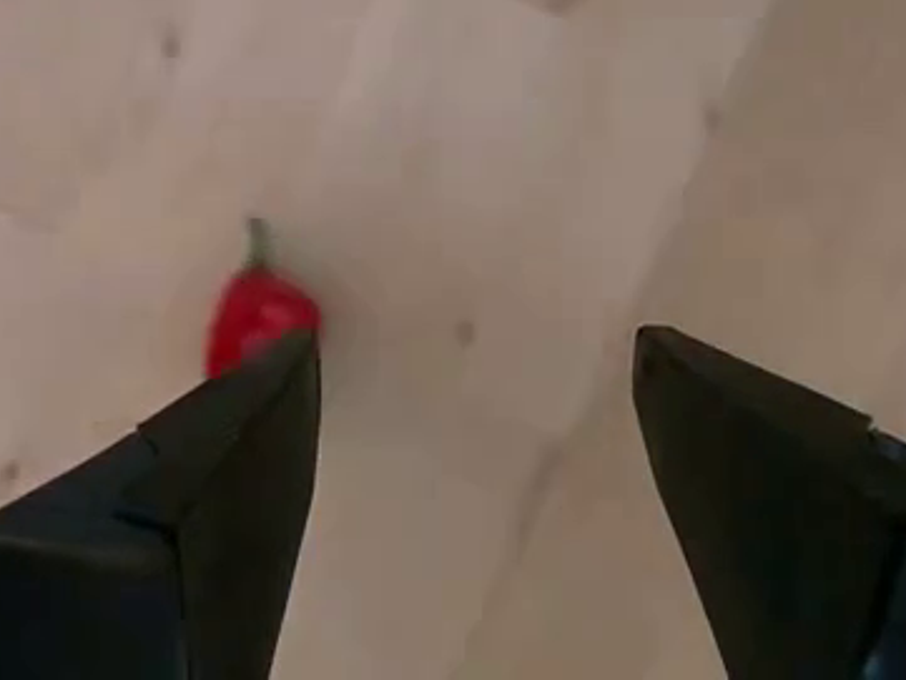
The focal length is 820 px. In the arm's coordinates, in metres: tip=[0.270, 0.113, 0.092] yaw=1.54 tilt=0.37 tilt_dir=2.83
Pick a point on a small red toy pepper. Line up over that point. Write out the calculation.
Small red toy pepper: at (264, 307)
Where the gripper would land: (407, 314)
Offset right in the image ≈ -0.035 m
Offset up in the image ≈ 0.003 m
Image right, in the arm's axes = (cos(yaw), sin(yaw)) = (cos(1.54), sin(1.54)) = (0.031, 1.000)
Image up, in the arm's axes = (-sin(yaw), cos(yaw)) = (-1.000, 0.031)
Move = offset right * image right + offset up * image up = -0.035 * (0.031, 1.000) + 0.003 * (-1.000, 0.031) = (-0.004, -0.035) m
Goal = tip + move = (0.270, 0.113) + (-0.004, -0.035) = (0.266, 0.078) m
Length of the move = sqrt((-0.004)^2 + (-0.035)^2) = 0.035 m
Lined up before moving (within 0.02 m)? 0.035 >= 0.02, so no
